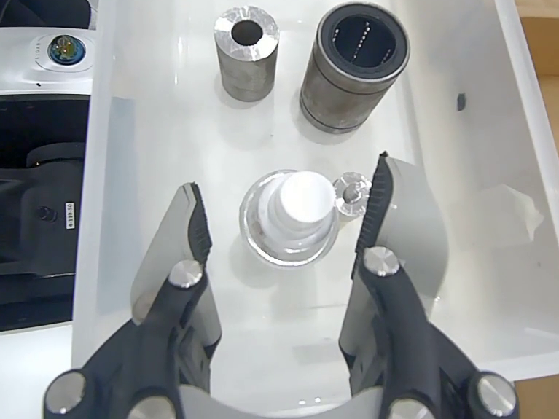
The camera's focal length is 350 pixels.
Please tell me how long the steel cylinder at (244, 60) is.
In the real world, the longest dimension of the steel cylinder at (244, 60) is about 2.4 inches.
Set the gripper width for the steel cylinder at (244, 60): how wide is it?
To grasp the steel cylinder at (244, 60), the gripper must open about 1.4 inches.
Camera distance of the bearing at (353, 70)?
From where the picture was taken, the bearing at (353, 70) is about 7.1 inches away.
Estimate the real-world distance between the steel cylinder at (244, 60) and the bearing at (353, 70).
The direct distance between the steel cylinder at (244, 60) and the bearing at (353, 70) works out to 2.5 inches.
